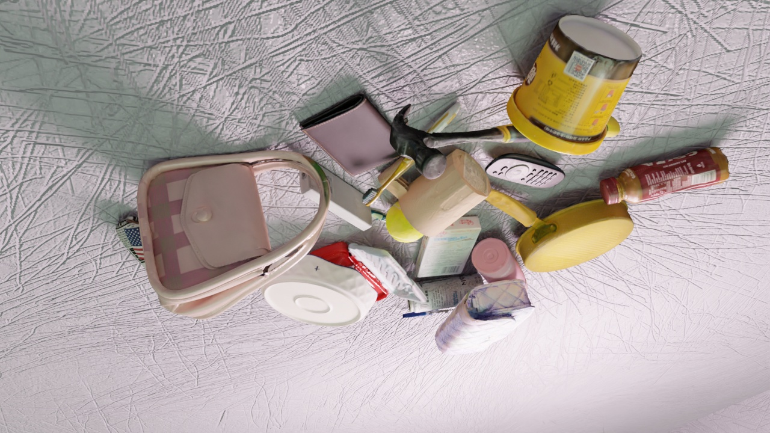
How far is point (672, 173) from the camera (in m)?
0.81
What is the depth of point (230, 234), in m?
0.64
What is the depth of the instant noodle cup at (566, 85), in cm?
61.4
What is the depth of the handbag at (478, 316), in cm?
99.1
